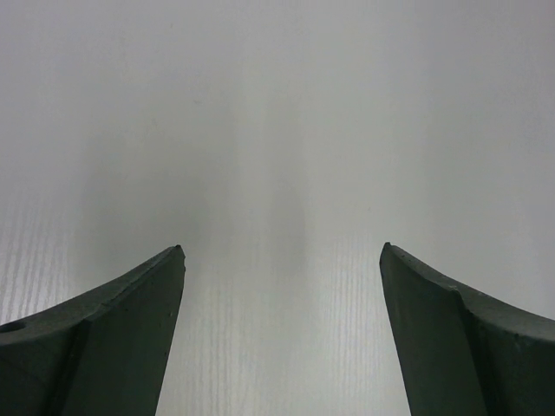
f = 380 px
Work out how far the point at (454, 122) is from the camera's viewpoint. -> approx. 36.0 centimeters
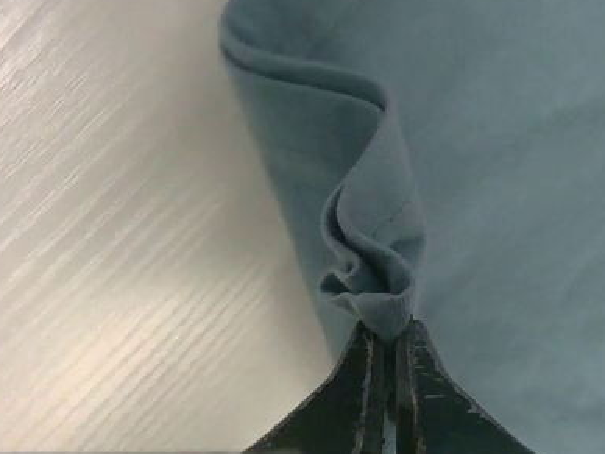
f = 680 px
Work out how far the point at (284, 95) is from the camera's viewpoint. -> approx. 16.8 centimeters
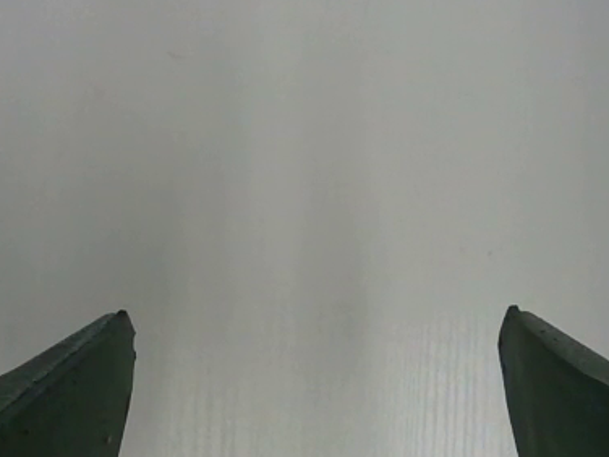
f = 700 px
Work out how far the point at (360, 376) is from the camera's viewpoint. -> approx. 26.9 centimeters
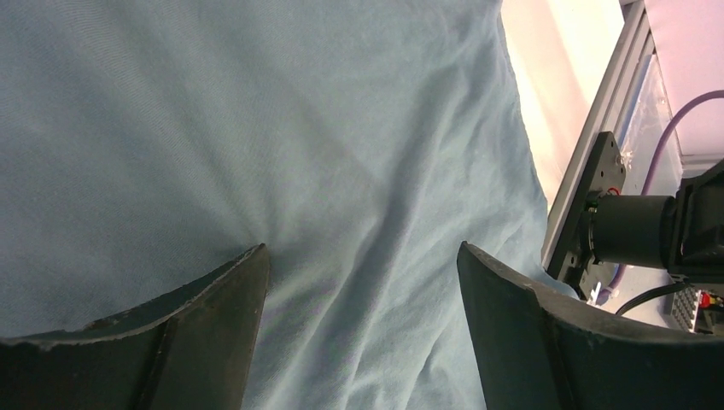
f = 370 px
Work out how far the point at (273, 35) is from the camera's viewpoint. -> approx. 15.0 centimeters
